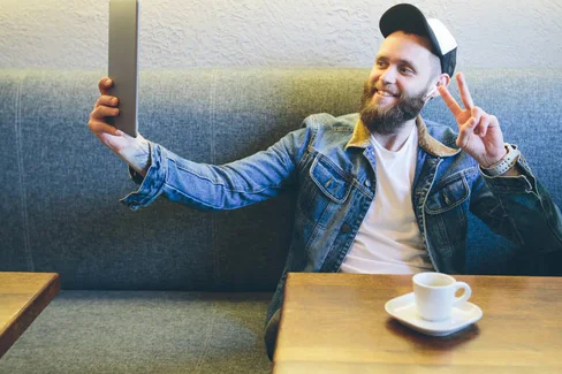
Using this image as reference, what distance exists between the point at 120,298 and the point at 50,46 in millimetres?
791

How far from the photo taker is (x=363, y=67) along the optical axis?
1.91 metres

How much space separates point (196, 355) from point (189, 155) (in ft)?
1.74

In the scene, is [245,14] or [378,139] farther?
[245,14]

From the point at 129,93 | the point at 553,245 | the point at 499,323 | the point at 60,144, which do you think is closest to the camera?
the point at 499,323

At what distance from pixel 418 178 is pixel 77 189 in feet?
2.91

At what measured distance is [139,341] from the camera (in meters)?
1.50

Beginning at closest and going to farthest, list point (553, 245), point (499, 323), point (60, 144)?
point (499, 323)
point (553, 245)
point (60, 144)

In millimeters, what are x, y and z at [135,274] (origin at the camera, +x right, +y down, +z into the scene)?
(-394, 236, 1771)

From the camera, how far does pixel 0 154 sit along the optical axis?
173 cm

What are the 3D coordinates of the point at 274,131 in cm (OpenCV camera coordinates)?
(-2, -15, 172)

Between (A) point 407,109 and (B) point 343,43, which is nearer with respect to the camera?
(A) point 407,109

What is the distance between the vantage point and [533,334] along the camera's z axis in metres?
0.94

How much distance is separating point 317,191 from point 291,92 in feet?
1.06

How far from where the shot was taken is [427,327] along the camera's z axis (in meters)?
0.93

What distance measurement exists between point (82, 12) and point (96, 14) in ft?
0.14

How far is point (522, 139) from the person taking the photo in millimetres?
1675

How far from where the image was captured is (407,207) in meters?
1.52

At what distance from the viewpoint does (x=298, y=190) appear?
1630 millimetres

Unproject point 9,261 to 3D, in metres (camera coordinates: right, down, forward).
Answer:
(-0.73, 0.20, 1.77)

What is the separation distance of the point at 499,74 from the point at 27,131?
4.13 feet

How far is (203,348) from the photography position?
148cm

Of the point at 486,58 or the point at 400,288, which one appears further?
the point at 486,58
